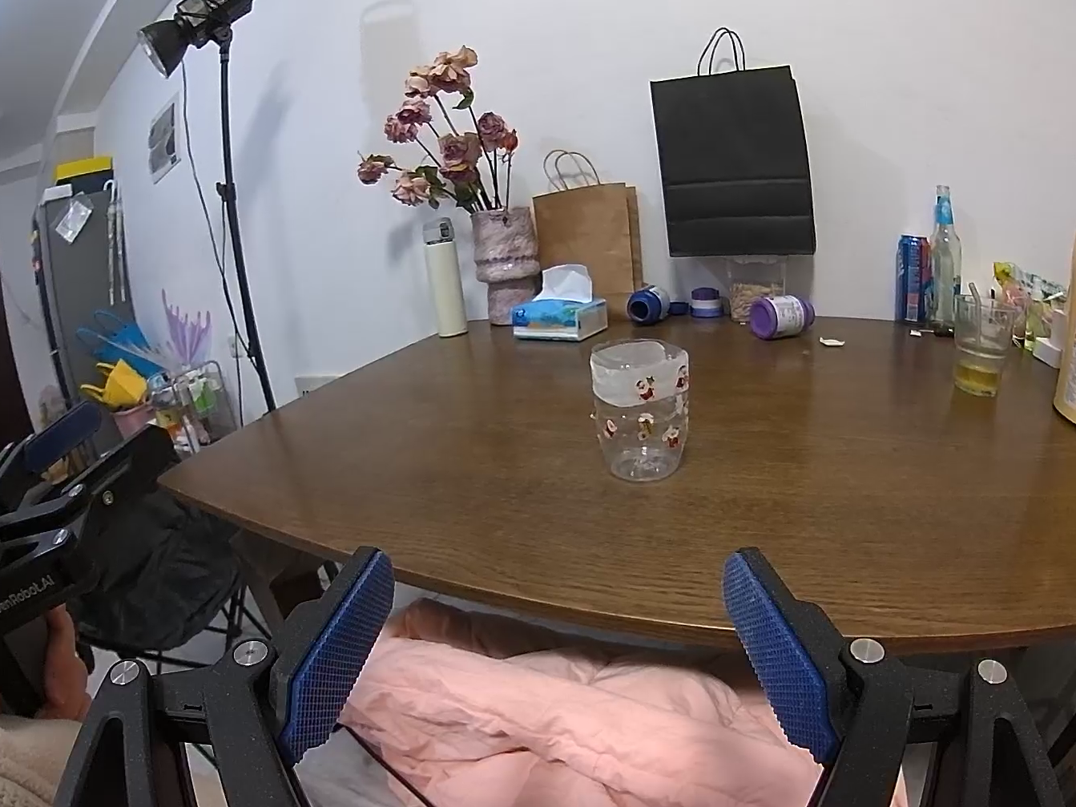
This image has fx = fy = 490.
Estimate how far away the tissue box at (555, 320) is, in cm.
85.0
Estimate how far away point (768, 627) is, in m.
0.086
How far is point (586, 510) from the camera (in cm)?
33.6
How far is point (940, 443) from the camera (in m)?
0.343
